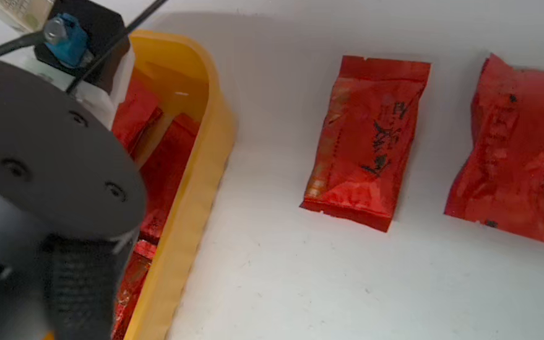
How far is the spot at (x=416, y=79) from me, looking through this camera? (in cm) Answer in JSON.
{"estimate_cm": 28.0}
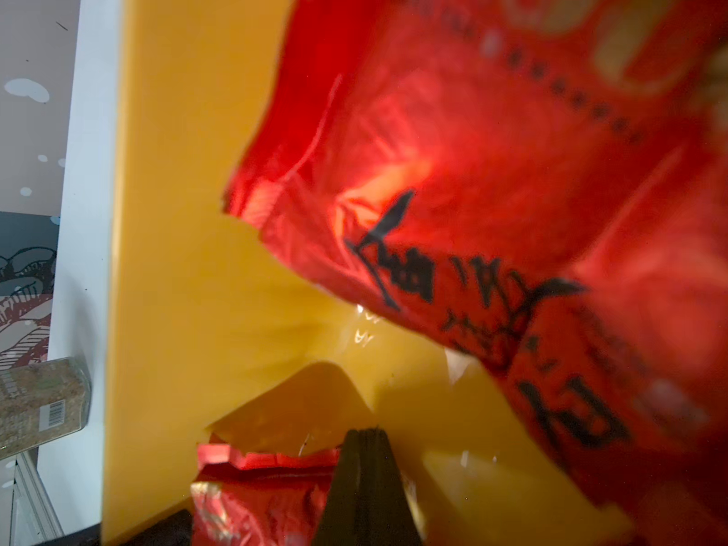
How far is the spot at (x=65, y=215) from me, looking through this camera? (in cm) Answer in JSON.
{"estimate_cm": 27.2}
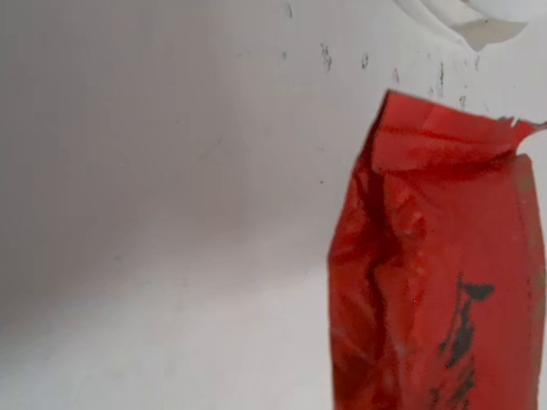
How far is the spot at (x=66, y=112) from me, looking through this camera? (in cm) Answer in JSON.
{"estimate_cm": 15.9}
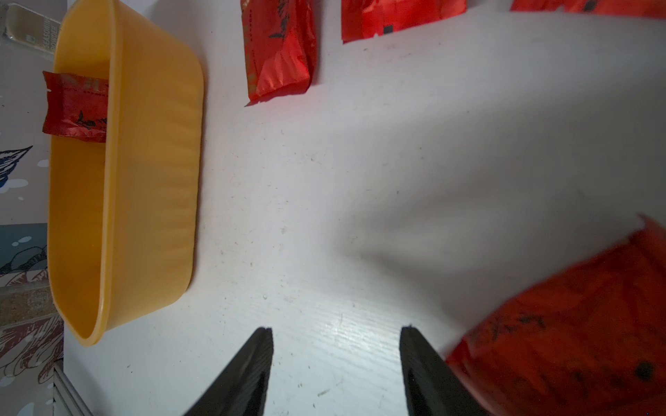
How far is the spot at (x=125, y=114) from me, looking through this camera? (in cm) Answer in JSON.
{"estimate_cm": 14.6}
